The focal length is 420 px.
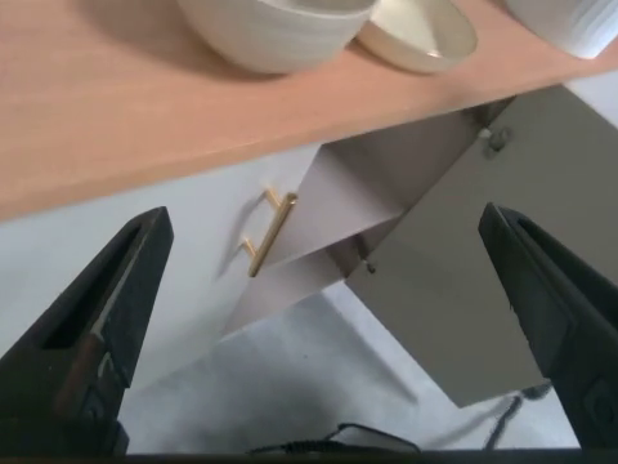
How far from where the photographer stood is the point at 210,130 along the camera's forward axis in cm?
24.4

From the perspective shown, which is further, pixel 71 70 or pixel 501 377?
pixel 501 377

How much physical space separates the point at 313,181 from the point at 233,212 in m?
0.421

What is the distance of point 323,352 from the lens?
40.91 inches

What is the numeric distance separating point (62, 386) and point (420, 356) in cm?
96.6

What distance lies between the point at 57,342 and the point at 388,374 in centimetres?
109.5

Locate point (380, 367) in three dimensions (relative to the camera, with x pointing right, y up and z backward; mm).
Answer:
(184, -352, -1088)

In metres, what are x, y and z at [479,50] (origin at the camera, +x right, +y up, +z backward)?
(0.185, 0.196, -0.460)

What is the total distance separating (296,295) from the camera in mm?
946

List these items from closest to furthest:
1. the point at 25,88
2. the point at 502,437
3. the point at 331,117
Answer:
the point at 25,88 < the point at 331,117 < the point at 502,437

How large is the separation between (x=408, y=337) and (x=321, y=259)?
0.269m

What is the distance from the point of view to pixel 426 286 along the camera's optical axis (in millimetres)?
846

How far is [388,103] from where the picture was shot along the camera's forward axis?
33.0 cm

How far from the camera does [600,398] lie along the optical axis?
0.079 metres

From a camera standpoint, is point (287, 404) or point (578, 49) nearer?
point (578, 49)

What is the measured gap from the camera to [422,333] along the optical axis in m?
0.912

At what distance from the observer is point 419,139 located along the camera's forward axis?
73.5cm

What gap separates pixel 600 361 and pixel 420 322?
2.827 feet

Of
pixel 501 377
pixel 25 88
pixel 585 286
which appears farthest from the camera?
pixel 501 377

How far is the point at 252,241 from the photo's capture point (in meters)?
0.453

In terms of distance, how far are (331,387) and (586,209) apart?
2.200 ft

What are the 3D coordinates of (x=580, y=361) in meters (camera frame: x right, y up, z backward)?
(0.054, -0.026, -0.084)

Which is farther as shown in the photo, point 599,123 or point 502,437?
point 502,437
